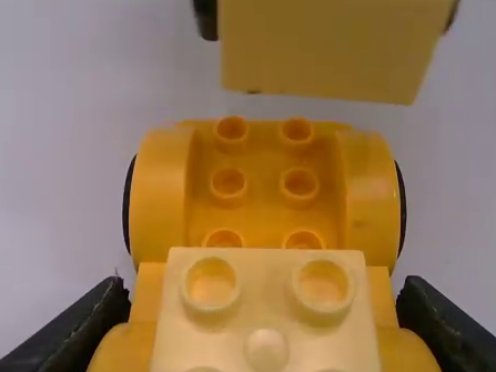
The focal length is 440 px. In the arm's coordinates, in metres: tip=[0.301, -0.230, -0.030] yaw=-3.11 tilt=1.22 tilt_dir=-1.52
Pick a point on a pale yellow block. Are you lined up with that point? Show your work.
Pale yellow block: at (266, 341)
Going straight down, the gripper lands at: (256, 303)
Offset right in the image ~ 0.002 m
Offset up in the image ~ -0.019 m
Image right, in the arm's axes = (cos(yaw), sin(yaw)) = (cos(-3.11), sin(-3.11)) = (-1.000, -0.032)
Image up, in the arm's axes = (-sin(yaw), cos(yaw)) = (0.032, -1.000)
Move = offset right * image right + offset up * image up = 0.002 * (-1.000, -0.032) + (-0.019) * (0.032, -1.000) = (-0.003, 0.019) m
Goal = tip + move = (0.301, -0.230) + (-0.003, 0.019) = (0.298, -0.211) m
Length of the move = sqrt((-0.003)**2 + 0.019**2) = 0.019 m
Lined up (within 0.02 m)? 0.019 < 0.02, so yes
